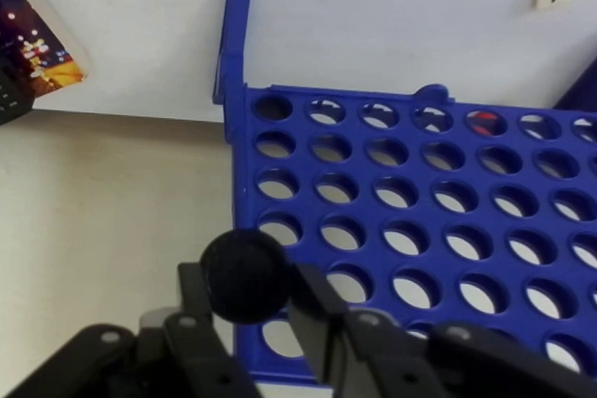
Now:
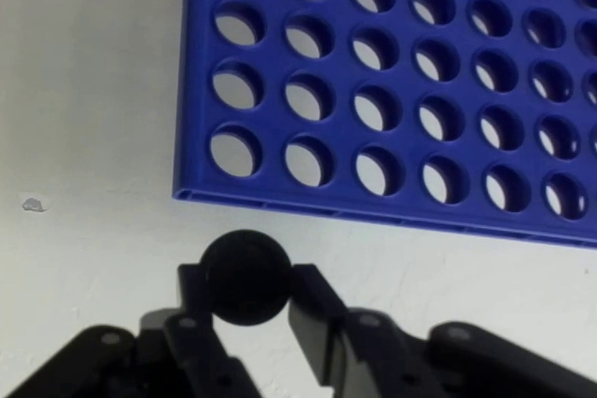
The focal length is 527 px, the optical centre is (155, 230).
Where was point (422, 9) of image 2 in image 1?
[449, 200]
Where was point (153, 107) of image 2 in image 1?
hidden
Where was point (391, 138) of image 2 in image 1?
[436, 314]
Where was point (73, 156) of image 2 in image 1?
hidden
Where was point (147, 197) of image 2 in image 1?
hidden
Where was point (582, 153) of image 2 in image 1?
out of view
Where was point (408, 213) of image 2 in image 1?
hidden
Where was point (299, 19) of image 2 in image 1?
[333, 220]
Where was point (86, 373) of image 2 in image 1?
on the gripper
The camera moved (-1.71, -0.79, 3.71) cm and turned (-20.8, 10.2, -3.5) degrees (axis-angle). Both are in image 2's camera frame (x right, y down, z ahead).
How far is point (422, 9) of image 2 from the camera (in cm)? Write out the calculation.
Same point in image 1: (449, 200)
Lens distortion: small
With the camera's turn undone = (449, 200) rotated by (20.8, -10.2, 3.5) degrees = (361, 22)
Disparity in x = 361 - 422 = -61 px
Pixels from centre = 361 - 155 = 206 px
Depth = (focal length × move right - pixels from centre × move ahead) / disparity = (527 × (-1.71) - 206 × 3.71) / (-61) = (-901.17 - 764.26) / (-61) = -1665.43 / (-61) = 27.3 cm
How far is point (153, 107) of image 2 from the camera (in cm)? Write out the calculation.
Same point in image 1: hidden, so can't triangulate
Depth ≈ 35.2 cm
